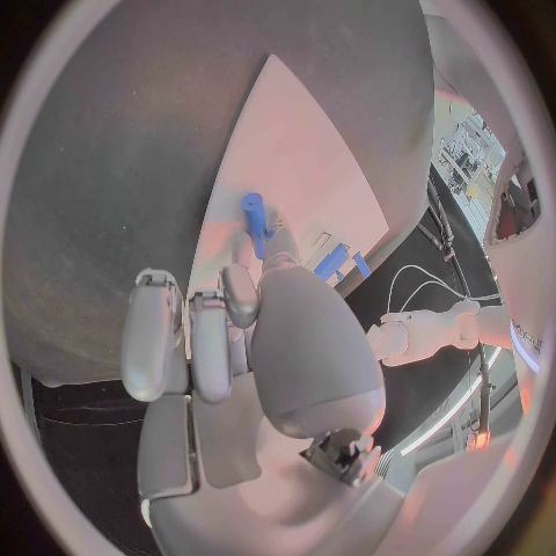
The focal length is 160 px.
**depth check: the small blue plastic peg located at x=255, y=213 vs pixel x=353, y=243, which is farther**
Pixel x=353, y=243 is the farther one.

**Pixel x=399, y=187 further away than pixel x=207, y=153? Answer yes or no.**
yes

**Checking: how far is pixel x=353, y=243 from the small blue plastic peg located at x=255, y=213 in cm?**
Around 22.3 centimetres.

